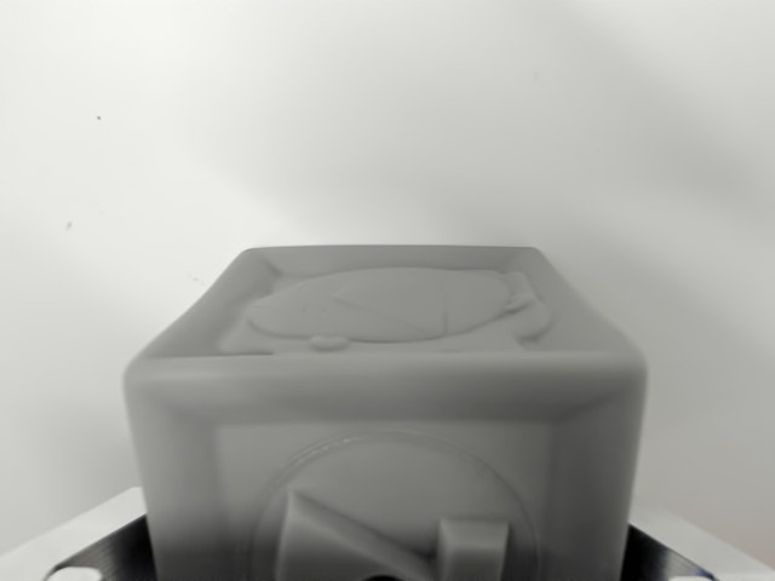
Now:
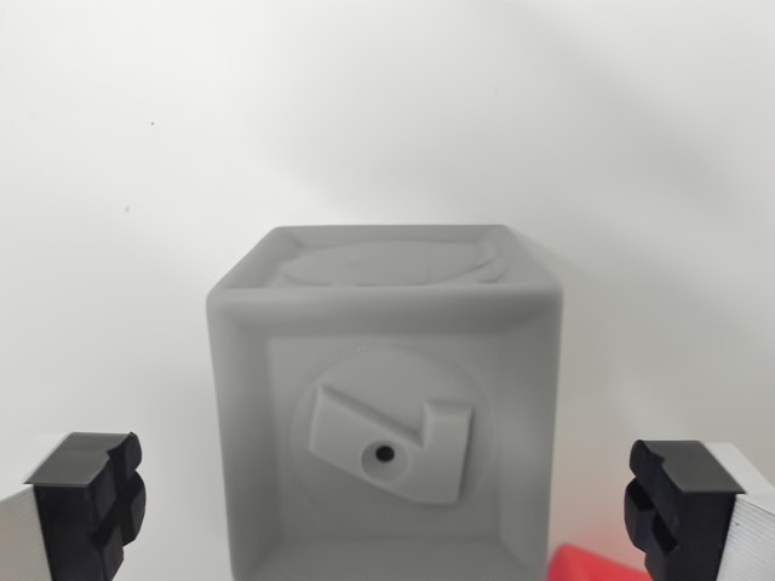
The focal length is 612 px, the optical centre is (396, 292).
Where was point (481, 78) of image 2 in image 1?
[513, 63]
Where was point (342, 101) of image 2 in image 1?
[335, 92]
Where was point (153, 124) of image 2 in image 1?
[96, 119]
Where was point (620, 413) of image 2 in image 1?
[676, 479]
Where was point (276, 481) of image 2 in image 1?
out of view
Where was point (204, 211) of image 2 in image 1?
[162, 229]
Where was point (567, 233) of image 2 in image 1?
[617, 260]
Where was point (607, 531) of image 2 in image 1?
out of view
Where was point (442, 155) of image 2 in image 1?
[462, 162]
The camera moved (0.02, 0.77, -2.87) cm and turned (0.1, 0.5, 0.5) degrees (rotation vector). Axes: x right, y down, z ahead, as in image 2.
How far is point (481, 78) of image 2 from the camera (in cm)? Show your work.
In image 1: (513, 63)
Lens distortion: small
With the camera's turn undone = (513, 63) rotated by (-0.1, -0.5, -0.5) degrees = (505, 64)
Parallax in x = 505 − 481 = 24 px
Pixels from centre = 505 − 396 = 109 px
Depth = (focal length × move right − pixels from centre × move ahead) / parallax = (612 × 0.02 − 109 × (-2.87)) / 24 = (12.24 − (-312.83)) / 24 = 325.07 / 24 = 13.5 cm
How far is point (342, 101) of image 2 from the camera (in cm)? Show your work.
In image 1: (335, 92)
Lens distortion: small
With the camera's turn undone = (335, 92) rotated by (-0.1, -0.5, -0.5) degrees = (328, 94)
Parallax in x = 328 − 342 = -14 px
Pixels from centre = 328 − 396 = -68 px
Depth = (focal length × move right − pixels from centre × move ahead) / parallax = (612 × 0.02 − (-68) × (-2.87)) / (-14) = (12.24 − 195.16) / (-14) = -182.92 / (-14) = 13.1 cm
